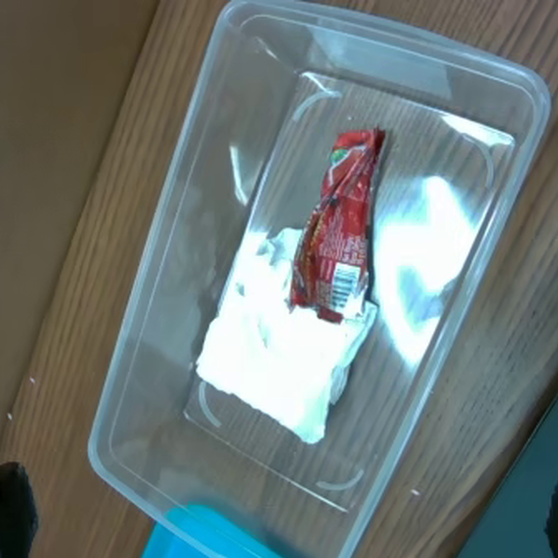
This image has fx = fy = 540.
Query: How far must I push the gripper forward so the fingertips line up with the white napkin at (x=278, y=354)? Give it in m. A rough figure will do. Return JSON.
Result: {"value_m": 0.28}
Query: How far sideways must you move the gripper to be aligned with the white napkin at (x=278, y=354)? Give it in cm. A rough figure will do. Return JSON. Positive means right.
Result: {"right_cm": -1}
